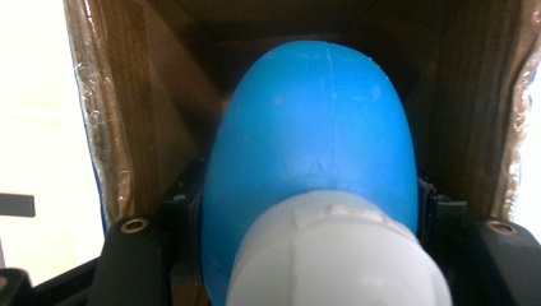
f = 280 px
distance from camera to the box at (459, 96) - 8 centimeters
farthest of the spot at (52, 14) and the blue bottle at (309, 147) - the spot at (52, 14)
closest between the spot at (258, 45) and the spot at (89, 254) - the spot at (258, 45)
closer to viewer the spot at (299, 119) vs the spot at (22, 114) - the spot at (299, 119)
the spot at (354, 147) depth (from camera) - 7 centimeters
